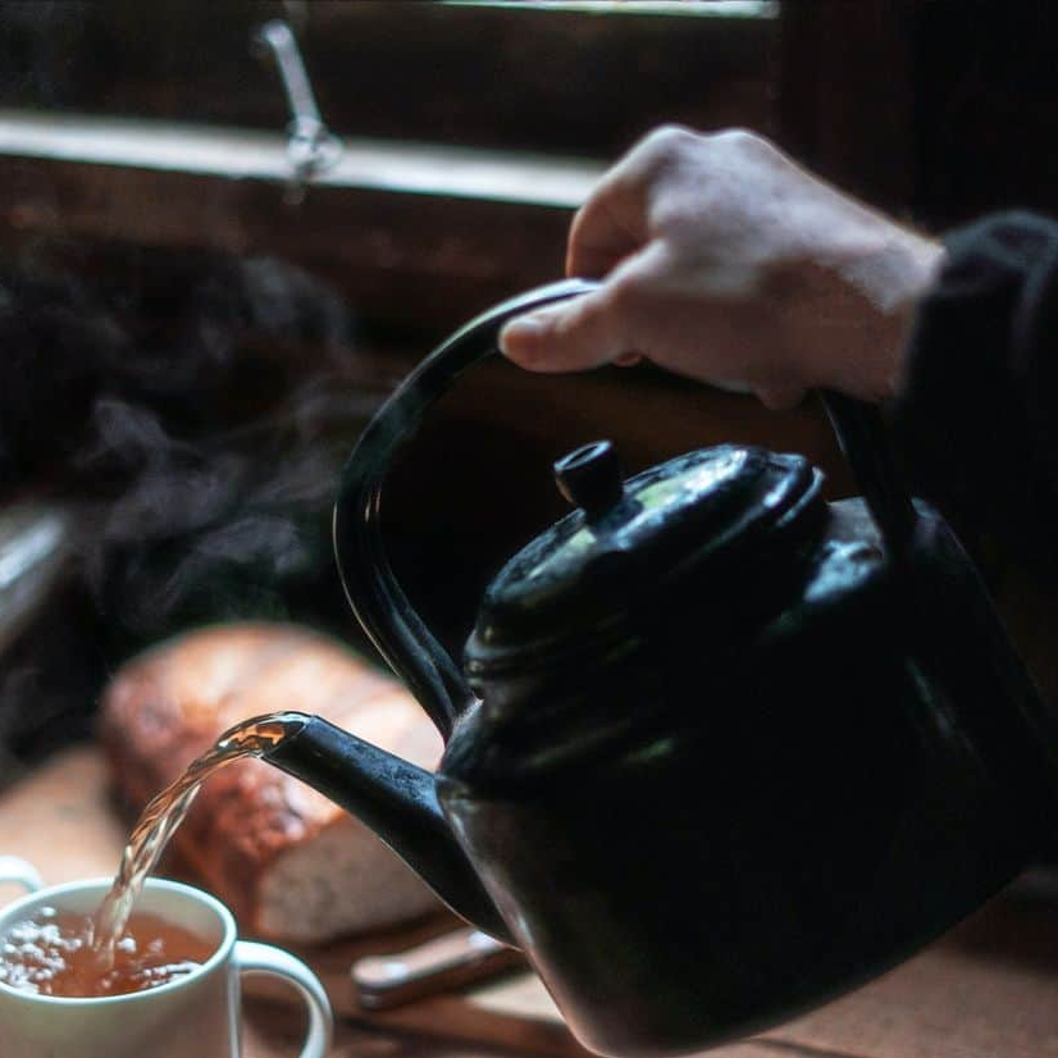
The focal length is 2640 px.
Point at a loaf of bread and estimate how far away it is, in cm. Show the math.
Position in the image: (259, 801)
Edges: (170, 641), (375, 926)
Size in pixels = √((375 - 170)² + (926 - 641)²) = 351 px
Physical size ≈ 15.7 cm
Distance from the camera = focal length · physical size / size in pixels = 2640 · 15.7 / 351 = 118.1 cm
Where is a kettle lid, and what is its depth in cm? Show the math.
Position in the image: (646, 547)
Edges: (469, 641), (817, 472)
Size in pixels = √((817 - 469)² + (641 - 472)²) = 387 px
Physical size ≈ 11.6 cm
Distance from the camera = focal length · physical size / size in pixels = 2640 · 11.6 / 387 = 79.1 cm
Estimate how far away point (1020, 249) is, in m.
0.788
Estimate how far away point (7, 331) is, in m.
1.388
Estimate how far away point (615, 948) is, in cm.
78.9
